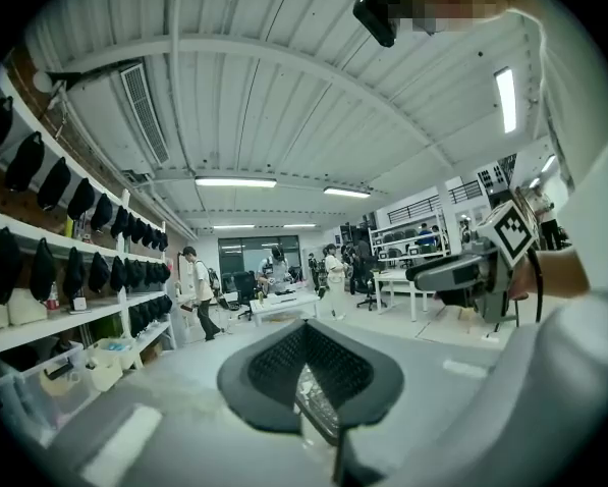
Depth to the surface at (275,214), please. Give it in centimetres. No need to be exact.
Close to 456 cm.
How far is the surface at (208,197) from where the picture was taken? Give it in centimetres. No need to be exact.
About 296 cm from the camera.
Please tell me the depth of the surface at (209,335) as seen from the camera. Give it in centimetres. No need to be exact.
Estimated at 210 cm.
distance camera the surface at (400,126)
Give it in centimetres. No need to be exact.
Depth: 161 cm.
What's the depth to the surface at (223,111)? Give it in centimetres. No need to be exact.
The depth is 123 cm.
